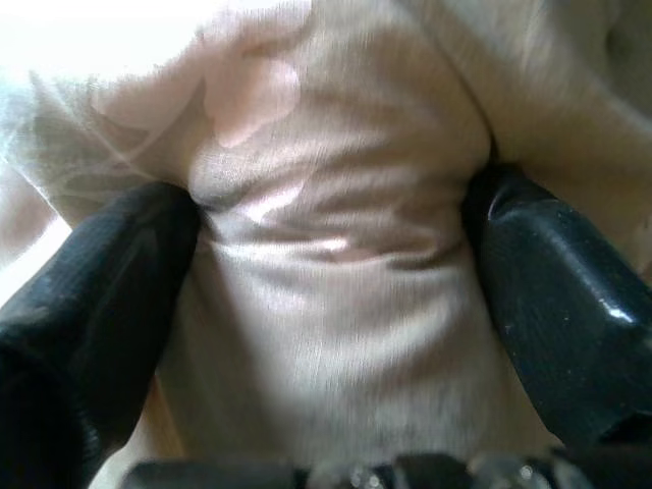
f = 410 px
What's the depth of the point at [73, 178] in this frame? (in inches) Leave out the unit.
3.2
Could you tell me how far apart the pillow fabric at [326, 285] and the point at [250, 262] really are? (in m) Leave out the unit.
0.016
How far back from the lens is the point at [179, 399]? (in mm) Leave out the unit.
78
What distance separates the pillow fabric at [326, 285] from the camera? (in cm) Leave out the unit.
7.3
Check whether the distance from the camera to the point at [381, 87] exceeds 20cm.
No.
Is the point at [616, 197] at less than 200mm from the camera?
Yes.
